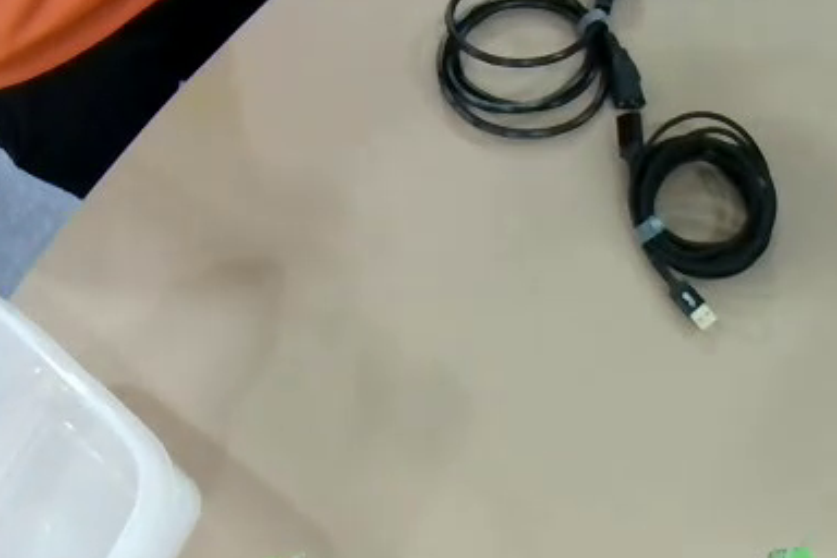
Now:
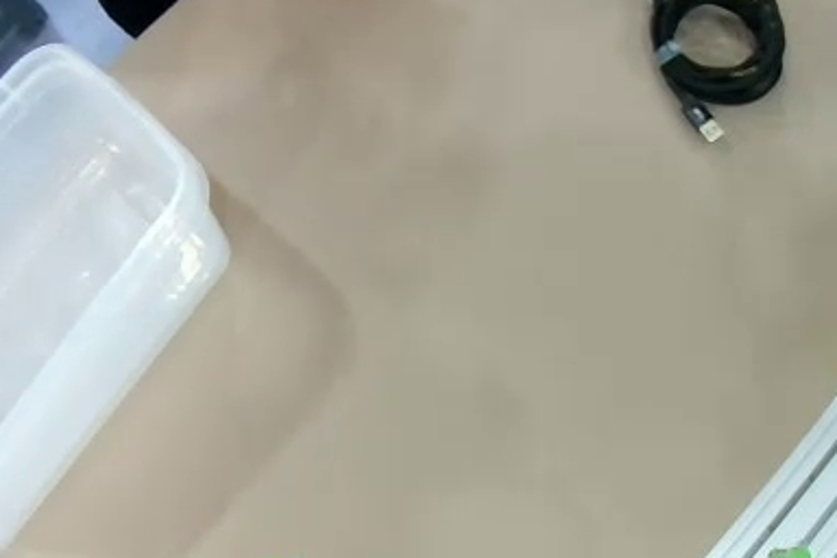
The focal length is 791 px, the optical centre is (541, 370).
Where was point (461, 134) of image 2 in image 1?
[431, 341]
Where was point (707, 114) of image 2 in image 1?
[697, 298]
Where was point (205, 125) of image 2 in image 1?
[148, 340]
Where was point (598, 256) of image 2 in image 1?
[594, 472]
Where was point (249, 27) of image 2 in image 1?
[180, 216]
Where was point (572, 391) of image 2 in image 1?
out of view
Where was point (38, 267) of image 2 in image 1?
out of view
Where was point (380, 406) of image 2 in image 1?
out of view
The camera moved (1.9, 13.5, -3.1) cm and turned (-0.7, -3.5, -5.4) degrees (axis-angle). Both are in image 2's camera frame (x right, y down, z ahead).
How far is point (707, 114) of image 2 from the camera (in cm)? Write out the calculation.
In image 1: (697, 298)
Lens distortion: too large to triangulate
Depth by eye: about 51.7 cm
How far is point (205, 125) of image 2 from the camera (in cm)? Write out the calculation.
In image 1: (148, 340)
Lens distortion: too large to triangulate
Depth by eye: about 54.4 cm
